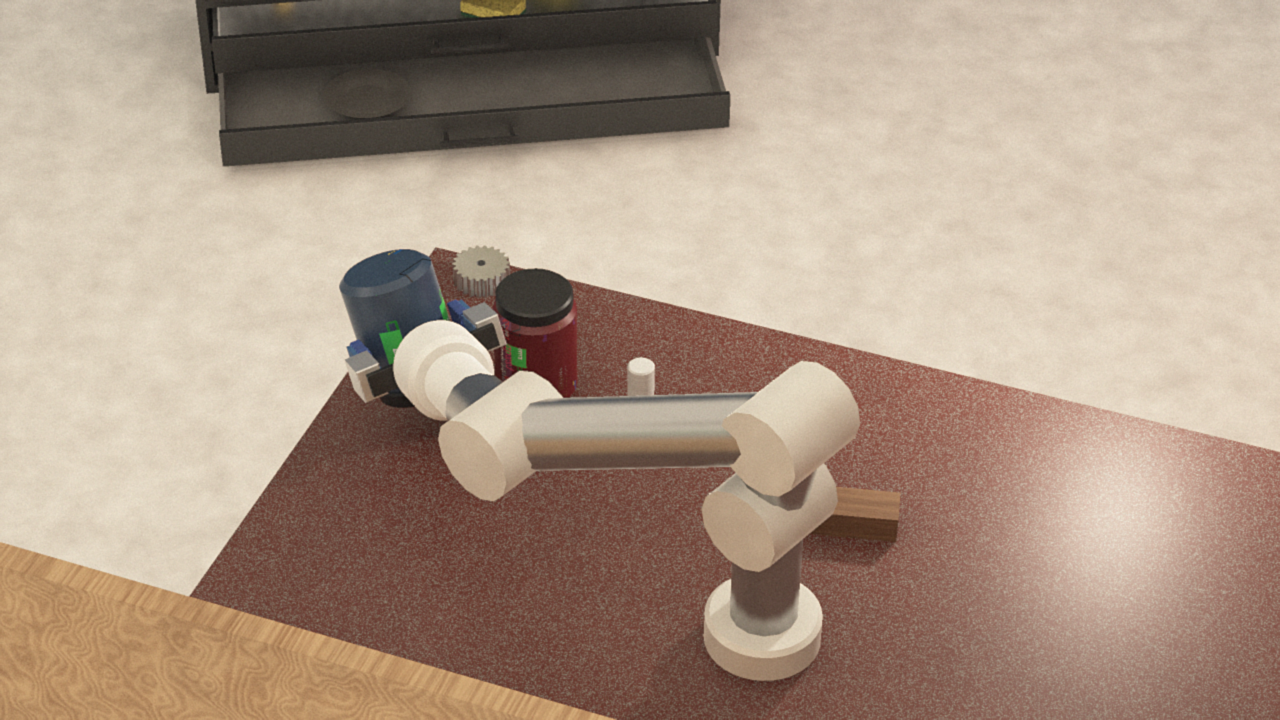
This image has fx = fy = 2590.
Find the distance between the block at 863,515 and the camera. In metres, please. 2.23 meters
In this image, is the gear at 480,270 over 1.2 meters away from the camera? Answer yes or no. Yes
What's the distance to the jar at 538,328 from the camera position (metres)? 2.31 meters
